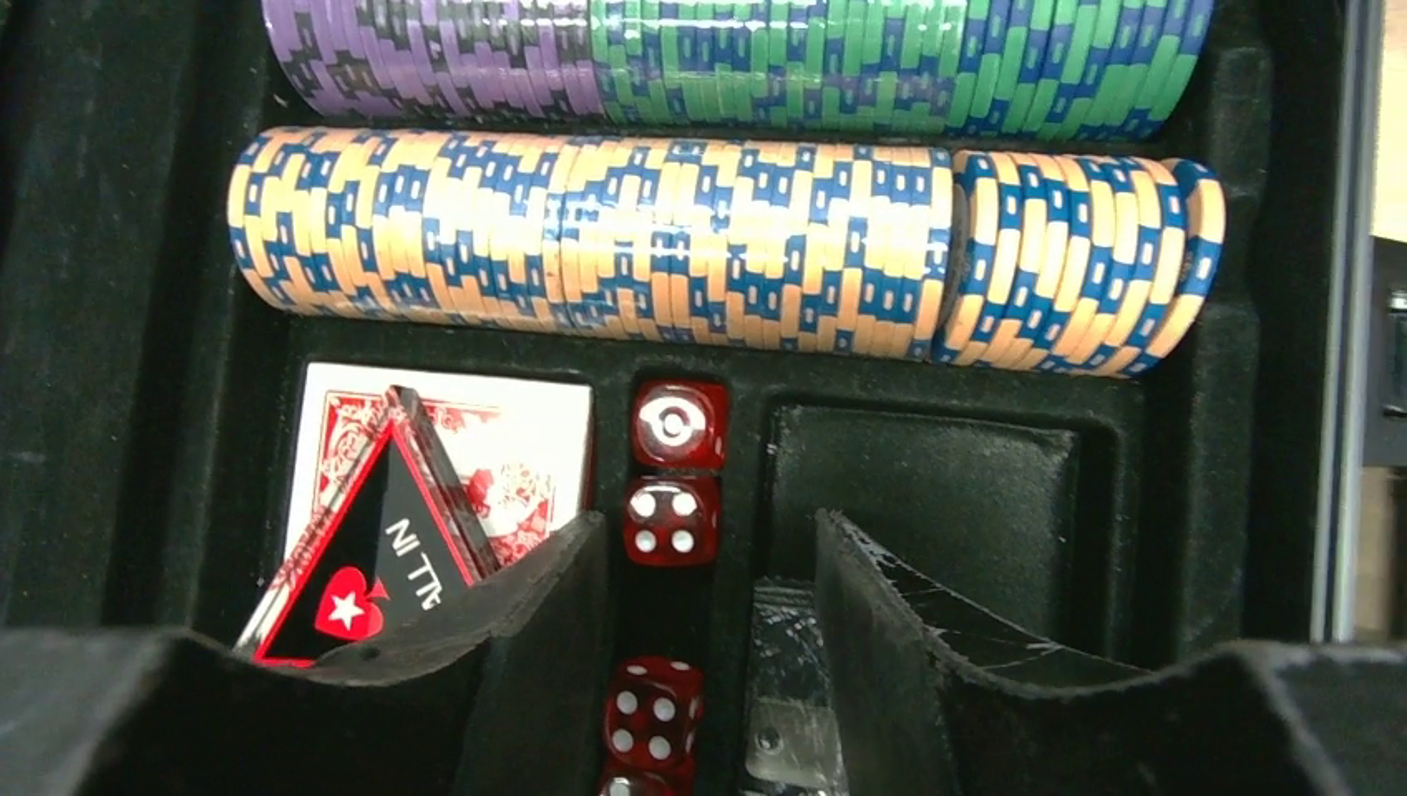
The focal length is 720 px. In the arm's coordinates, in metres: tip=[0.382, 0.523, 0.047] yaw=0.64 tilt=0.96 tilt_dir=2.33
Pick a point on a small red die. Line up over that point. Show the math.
Small red die: pixel (657, 684)
Spot straight below the gripper: (707, 535)
Gap right in the image ≈ -0.010 m
Gap up in the image ≈ -0.030 m
Image right, in the arm's axes = (cos(yaw), sin(yaw)) = (cos(0.64), sin(0.64)) = (0.802, 0.597)
Image up, in the arm's axes = (-sin(yaw), cos(yaw)) = (-0.597, 0.802)
Move = gap right * image right + gap up * image up = -0.010 * (0.802, 0.597) + (-0.030) * (-0.597, 0.802) = (0.010, -0.030) m
New position = tip + move = (0.382, 0.523) + (0.010, -0.030) = (0.392, 0.493) m
Distance to move = sqrt(0.010^2 + (-0.030)^2) = 0.032 m
Lined up already (within 0.02 m)? 0.032 >= 0.02, so no
